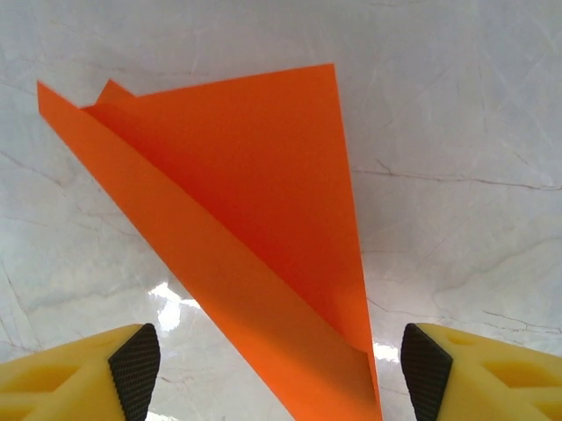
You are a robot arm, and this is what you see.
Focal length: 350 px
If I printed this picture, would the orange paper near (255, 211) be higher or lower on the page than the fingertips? Higher
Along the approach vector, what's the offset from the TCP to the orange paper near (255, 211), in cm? Approx. 3.9 cm
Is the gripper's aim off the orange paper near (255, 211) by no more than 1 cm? No
